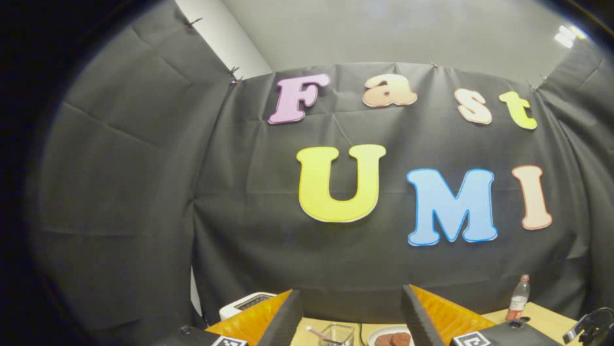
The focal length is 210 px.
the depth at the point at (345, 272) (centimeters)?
Depth: 66cm.

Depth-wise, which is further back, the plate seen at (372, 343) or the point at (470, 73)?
That would be the point at (470, 73).

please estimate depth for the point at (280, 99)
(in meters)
Roughly 1.06m from the viewpoint.

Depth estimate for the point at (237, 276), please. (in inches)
30in or so.

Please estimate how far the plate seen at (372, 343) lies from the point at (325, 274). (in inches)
About 13in apart.

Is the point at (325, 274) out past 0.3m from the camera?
yep

